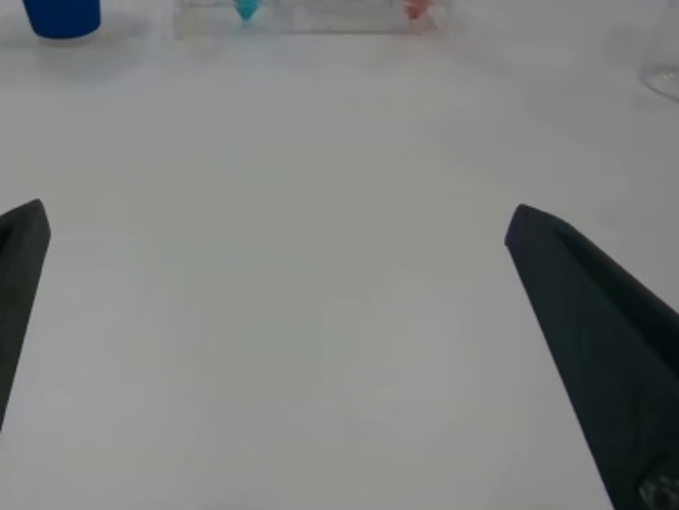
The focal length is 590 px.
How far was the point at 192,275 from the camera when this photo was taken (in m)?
0.294

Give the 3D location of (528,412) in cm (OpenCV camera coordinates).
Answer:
(7.7, 6.6, 26.5)

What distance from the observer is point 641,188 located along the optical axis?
15.54 inches

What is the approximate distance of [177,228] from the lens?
1.045 ft

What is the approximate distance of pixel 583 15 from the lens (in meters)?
0.590

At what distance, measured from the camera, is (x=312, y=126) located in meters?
0.407

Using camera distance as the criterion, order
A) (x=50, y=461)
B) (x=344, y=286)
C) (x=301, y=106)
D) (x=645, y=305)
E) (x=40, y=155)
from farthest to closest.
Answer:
(x=301, y=106) > (x=40, y=155) > (x=344, y=286) > (x=50, y=461) > (x=645, y=305)

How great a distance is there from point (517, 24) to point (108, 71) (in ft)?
1.207

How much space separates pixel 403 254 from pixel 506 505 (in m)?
0.134

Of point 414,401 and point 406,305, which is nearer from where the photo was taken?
point 414,401

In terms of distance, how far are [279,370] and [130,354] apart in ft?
0.223

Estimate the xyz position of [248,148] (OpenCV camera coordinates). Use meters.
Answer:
(-0.060, -0.070, 0.380)

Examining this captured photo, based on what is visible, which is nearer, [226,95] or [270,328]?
[270,328]

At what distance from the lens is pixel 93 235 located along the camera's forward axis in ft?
1.002

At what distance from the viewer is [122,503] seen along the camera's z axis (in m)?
0.209

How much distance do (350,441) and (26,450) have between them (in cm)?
13.0

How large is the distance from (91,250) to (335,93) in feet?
0.746

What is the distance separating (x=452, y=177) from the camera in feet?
1.248

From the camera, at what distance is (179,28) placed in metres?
0.483

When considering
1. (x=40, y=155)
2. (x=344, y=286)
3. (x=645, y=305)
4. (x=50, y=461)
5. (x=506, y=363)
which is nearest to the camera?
(x=645, y=305)

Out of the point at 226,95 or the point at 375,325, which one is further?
the point at 226,95

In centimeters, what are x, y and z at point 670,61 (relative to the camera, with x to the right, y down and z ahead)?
(23.4, -14.0, 46.8)

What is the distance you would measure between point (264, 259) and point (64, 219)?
0.117 meters
